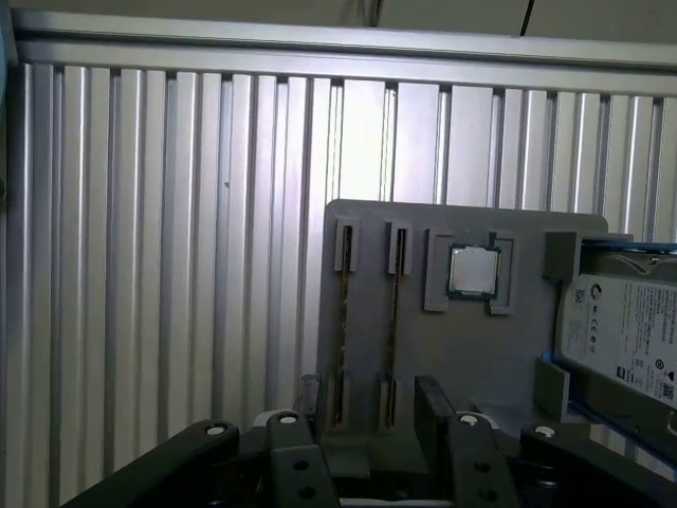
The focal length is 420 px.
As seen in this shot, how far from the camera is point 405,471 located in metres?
0.288

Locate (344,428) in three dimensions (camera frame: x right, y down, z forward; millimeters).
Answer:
(4, 124, 304)

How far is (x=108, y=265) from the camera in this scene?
11.95 inches

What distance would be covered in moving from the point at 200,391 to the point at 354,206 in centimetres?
17.7

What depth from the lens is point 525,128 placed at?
304 millimetres

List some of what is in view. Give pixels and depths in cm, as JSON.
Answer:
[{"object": "chip", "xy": [472, 271], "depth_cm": 28.9}, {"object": "ram", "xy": [391, 319], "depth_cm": 29.8}]

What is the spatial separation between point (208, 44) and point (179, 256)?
0.508ft

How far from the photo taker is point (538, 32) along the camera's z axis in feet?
0.999

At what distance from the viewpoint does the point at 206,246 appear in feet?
0.996

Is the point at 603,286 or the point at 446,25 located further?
the point at 446,25

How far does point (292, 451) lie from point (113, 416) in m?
0.277

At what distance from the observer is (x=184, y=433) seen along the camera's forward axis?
0.328 ft

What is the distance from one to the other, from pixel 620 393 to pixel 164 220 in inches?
12.28

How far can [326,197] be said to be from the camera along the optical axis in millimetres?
304

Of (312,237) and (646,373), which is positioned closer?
(646,373)

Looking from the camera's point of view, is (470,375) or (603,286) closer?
(603,286)

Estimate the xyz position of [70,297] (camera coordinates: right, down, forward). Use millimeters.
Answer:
(-196, 29, 303)

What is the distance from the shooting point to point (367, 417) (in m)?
0.304
